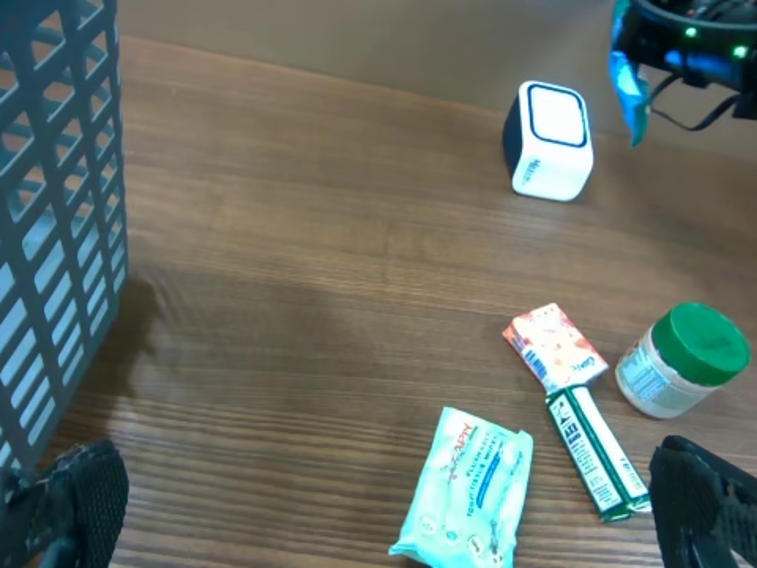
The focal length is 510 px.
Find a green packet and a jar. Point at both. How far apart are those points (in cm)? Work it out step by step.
Green packet: at (615, 486), depth: about 35.5 cm
Jar: at (689, 354), depth: about 37.5 cm
Difference in the image plane: about 11.0 cm
Depth difference = 37.5 - 35.5 = 2.0 cm
Total distance = sqrt(difference in the image plane^2 + depth difference^2) = sqrt(11.0^2 + 2.0^2) = 11.2 cm
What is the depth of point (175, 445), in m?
0.335
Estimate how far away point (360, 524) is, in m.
0.329
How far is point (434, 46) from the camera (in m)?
0.669
